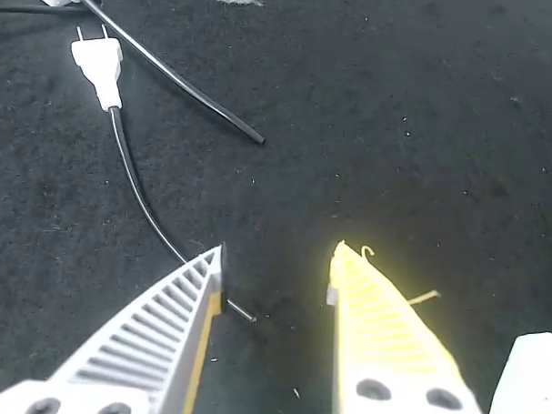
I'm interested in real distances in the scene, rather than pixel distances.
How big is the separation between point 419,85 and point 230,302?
0.171 metres

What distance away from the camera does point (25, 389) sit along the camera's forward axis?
7.1 centimetres

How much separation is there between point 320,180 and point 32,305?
0.139 meters

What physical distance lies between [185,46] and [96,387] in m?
0.201

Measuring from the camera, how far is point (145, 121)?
206mm

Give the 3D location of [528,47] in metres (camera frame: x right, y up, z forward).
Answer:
(0.170, 0.107, 0.281)

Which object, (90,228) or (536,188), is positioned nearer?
(90,228)

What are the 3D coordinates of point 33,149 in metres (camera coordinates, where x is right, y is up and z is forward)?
(-0.112, 0.026, 0.188)

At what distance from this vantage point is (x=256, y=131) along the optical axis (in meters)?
0.216

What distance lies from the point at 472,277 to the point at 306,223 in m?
0.085

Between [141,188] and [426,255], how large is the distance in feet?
0.460

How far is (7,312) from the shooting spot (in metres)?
0.160

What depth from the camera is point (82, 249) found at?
0.175 m

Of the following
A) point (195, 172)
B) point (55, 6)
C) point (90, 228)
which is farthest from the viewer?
point (55, 6)

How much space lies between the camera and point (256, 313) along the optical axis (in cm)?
17.9

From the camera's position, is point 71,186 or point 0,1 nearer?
point 71,186

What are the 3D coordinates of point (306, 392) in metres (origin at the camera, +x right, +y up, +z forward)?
(0.012, -0.075, 0.170)

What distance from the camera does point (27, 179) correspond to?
18.2 centimetres

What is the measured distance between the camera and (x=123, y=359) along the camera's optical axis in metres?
0.083

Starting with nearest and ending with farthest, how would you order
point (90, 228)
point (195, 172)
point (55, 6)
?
point (90, 228) < point (195, 172) < point (55, 6)

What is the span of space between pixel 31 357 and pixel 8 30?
167mm

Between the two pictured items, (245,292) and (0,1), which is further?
(0,1)

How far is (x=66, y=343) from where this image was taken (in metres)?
0.160
